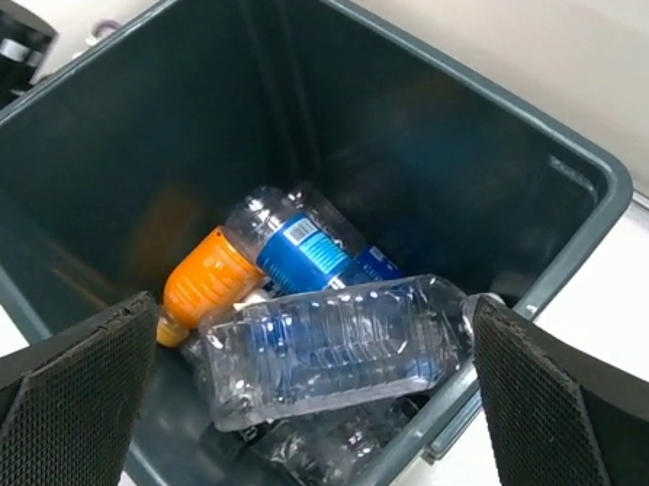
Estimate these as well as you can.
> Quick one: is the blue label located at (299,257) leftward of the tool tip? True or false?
True.
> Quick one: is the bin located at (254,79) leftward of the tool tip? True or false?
True.
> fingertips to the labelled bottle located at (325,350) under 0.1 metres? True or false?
False.
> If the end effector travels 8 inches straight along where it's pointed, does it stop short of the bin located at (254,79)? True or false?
True.
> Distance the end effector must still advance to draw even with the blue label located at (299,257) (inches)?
Approximately 8.4 inches.
